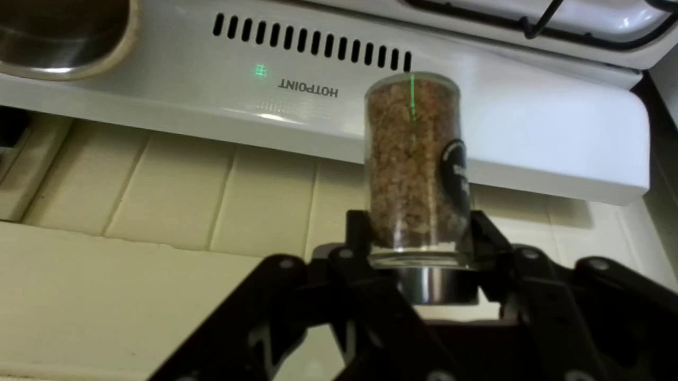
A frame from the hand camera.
### Which has more distance from the camera: point (558, 233) or point (301, 130)?
Point (558, 233)

### Of the two, point (53, 230) and point (377, 174), which one is farther back?
Point (53, 230)

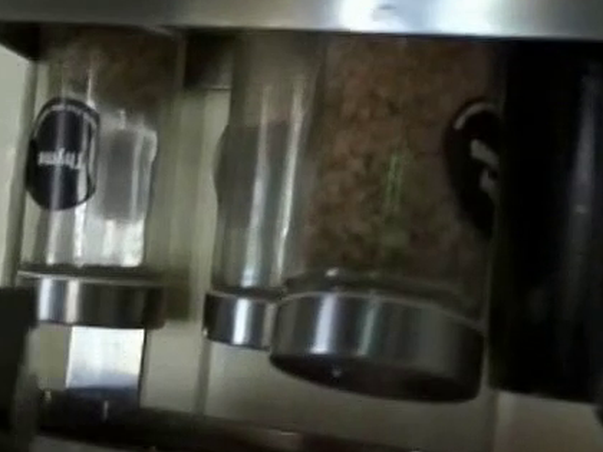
### Of the two, the bottle at (396, 178) and the slim jar at (259, 178), which one is farther back?
The slim jar

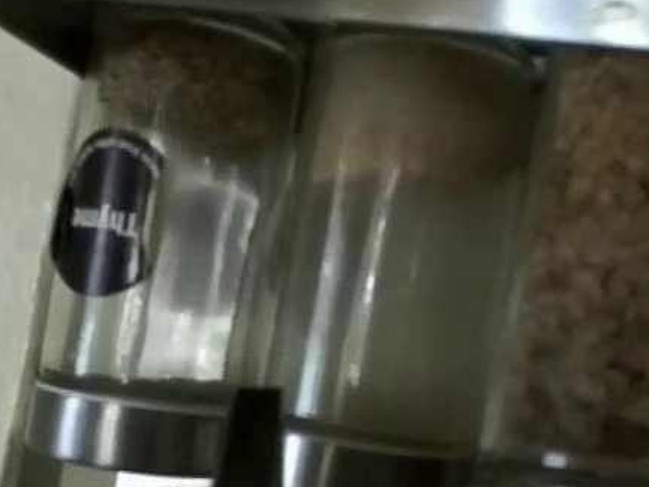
### Of the two, point (120, 198) and the flake-filled jar at (642, 267), which one is farther back?
Point (120, 198)

